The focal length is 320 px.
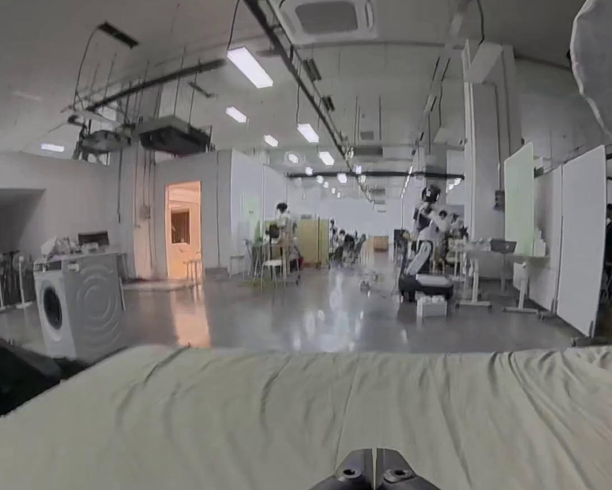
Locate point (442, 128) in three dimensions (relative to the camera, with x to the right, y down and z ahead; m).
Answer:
(2.939, -2.782, 6.643)

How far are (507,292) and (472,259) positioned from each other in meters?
0.79

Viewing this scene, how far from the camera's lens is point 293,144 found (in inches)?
315.06

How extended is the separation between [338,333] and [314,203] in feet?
16.49

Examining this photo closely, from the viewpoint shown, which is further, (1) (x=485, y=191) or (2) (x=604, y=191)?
(1) (x=485, y=191)

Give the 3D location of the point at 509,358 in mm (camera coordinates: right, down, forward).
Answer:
(636, 340, 819)

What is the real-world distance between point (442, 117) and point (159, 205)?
6686 mm

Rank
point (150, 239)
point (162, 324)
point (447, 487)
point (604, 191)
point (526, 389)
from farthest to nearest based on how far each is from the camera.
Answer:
1. point (150, 239)
2. point (162, 324)
3. point (604, 191)
4. point (526, 389)
5. point (447, 487)

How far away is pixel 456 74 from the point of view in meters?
5.60

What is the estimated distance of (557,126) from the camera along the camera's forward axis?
17.053 feet

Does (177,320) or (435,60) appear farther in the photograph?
(435,60)

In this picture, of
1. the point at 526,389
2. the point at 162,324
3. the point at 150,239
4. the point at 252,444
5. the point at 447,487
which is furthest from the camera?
the point at 150,239

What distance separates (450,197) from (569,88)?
3.81m

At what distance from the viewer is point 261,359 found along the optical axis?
975 mm

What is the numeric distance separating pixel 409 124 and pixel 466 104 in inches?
68.56

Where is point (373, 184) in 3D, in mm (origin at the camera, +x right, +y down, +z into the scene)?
(1495, -1410, 7230)

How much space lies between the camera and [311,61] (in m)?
6.23

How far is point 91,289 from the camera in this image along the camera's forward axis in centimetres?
217.3

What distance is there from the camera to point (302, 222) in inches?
285.28

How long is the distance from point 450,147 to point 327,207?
311.2 cm

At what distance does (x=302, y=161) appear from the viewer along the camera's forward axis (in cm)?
791.2

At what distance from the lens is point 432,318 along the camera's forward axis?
3.13 metres

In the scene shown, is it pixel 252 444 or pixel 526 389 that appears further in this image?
pixel 526 389
